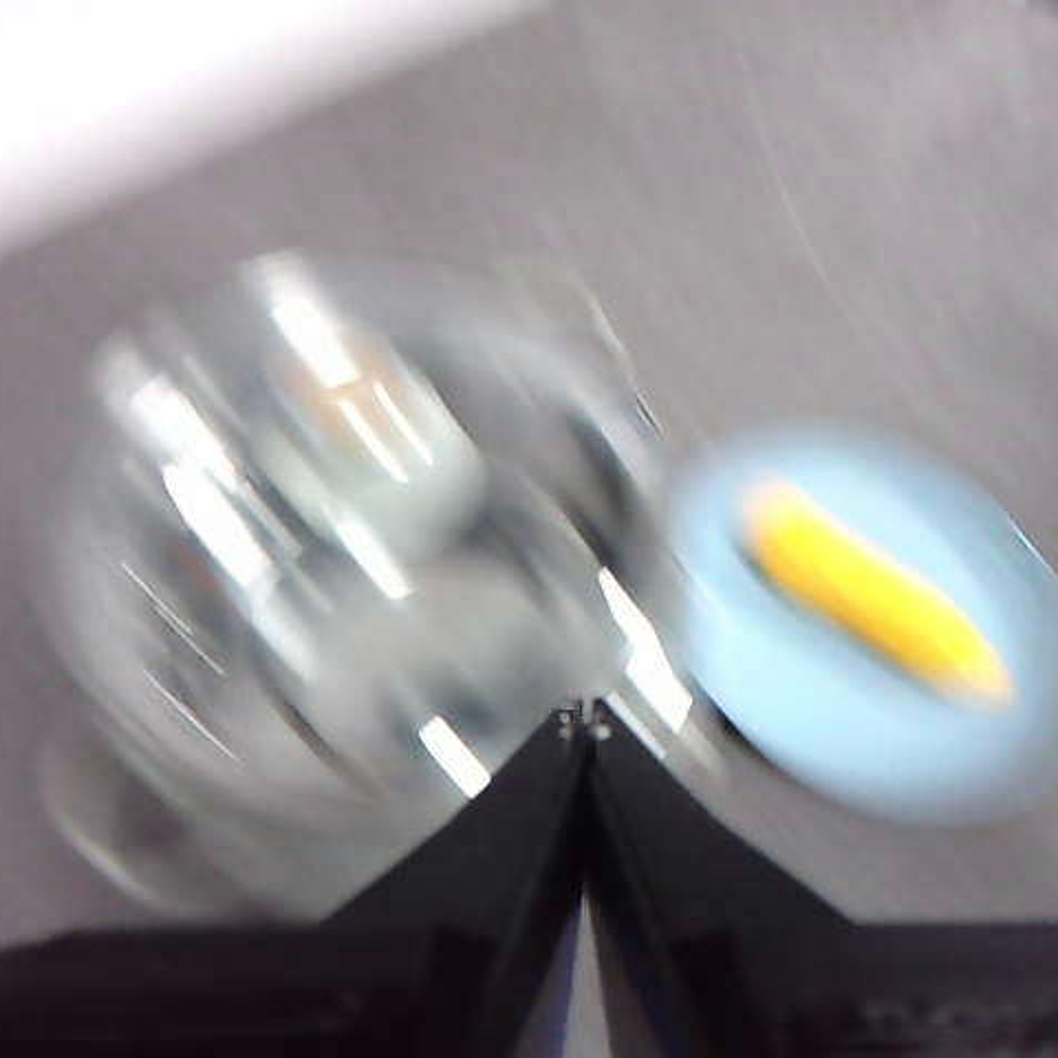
Edge to edge, the yellow corn at (827, 567) spans 4 cm.
From where the picture was taken, the yellow corn at (827, 567) is about 51 cm away.
In real life, the yellow corn at (827, 567) is about 17 cm long.
